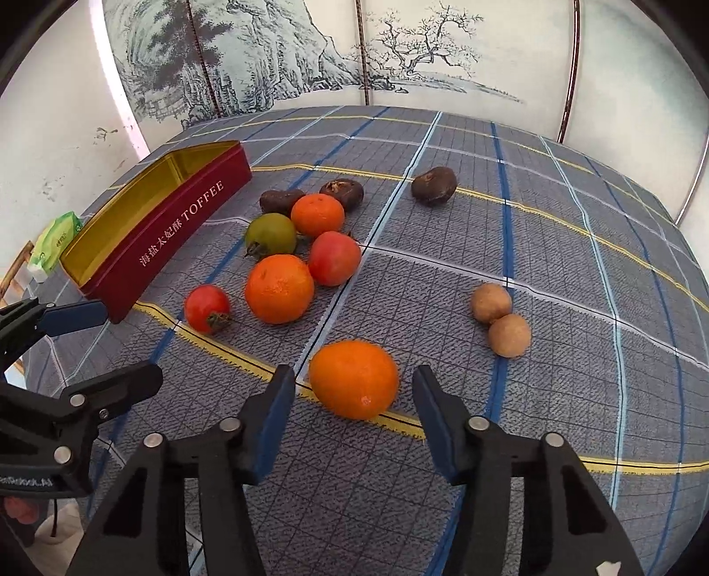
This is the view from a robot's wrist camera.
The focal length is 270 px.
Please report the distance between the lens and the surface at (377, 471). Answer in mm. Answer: 109 mm
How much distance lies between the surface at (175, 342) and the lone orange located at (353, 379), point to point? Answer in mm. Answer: 134 mm
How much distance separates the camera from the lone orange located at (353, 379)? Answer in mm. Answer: 107 mm
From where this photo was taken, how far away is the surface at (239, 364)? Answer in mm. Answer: 148 mm
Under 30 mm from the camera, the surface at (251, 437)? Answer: no
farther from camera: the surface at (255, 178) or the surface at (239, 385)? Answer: the surface at (255, 178)
